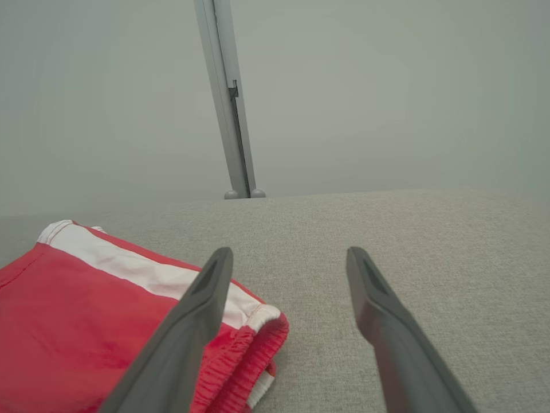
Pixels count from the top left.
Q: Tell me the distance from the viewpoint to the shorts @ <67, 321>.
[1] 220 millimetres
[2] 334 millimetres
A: [1] 220 millimetres
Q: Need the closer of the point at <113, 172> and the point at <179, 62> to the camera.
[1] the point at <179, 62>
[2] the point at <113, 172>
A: [1] the point at <179, 62>
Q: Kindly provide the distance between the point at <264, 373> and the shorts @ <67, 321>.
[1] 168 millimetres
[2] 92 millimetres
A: [1] 168 millimetres
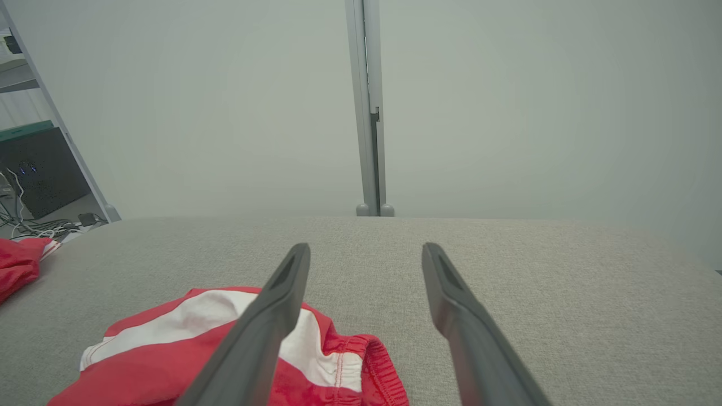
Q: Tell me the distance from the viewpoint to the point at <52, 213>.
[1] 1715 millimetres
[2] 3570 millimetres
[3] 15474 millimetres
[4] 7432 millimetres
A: [1] 1715 millimetres
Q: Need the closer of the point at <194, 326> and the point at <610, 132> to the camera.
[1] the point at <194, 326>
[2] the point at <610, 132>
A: [1] the point at <194, 326>
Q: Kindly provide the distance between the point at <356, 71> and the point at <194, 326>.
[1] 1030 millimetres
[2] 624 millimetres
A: [2] 624 millimetres
